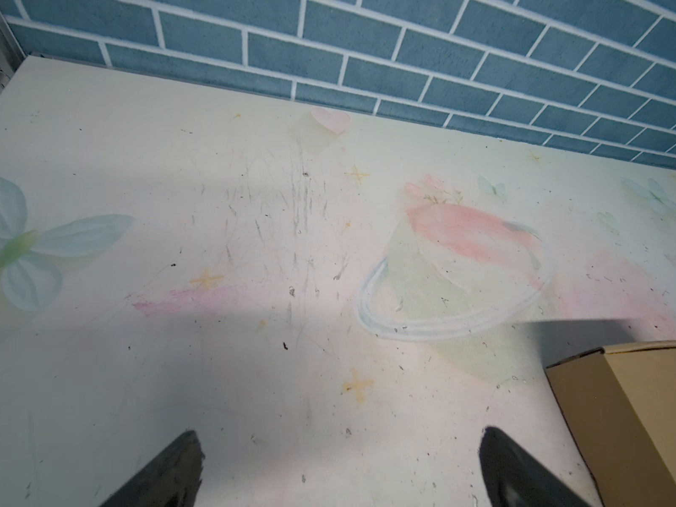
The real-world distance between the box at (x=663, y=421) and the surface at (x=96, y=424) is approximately 0.37 m.
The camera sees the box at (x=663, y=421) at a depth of 0.19 m.
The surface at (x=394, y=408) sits 0.20 m from the camera.
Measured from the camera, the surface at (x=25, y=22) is 0.32 m away.
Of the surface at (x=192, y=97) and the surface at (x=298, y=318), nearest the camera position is the surface at (x=298, y=318).
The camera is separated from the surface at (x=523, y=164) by 0.45 m.
